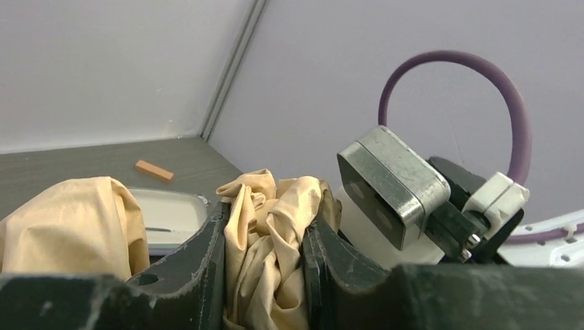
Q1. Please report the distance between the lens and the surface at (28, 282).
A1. Roughly 32 mm.

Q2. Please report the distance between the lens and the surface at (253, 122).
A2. Roughly 925 mm.

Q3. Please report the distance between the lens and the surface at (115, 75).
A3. Roughly 676 mm.

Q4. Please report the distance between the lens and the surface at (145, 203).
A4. Roughly 596 mm.

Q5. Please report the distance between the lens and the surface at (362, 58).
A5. Roughly 762 mm.

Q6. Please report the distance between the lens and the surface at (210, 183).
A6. Roughly 787 mm.

